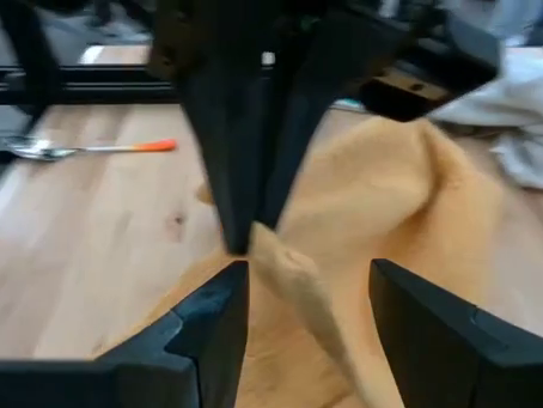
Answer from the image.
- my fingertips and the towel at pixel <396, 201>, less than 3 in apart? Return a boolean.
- false
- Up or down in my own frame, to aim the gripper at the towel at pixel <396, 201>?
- down
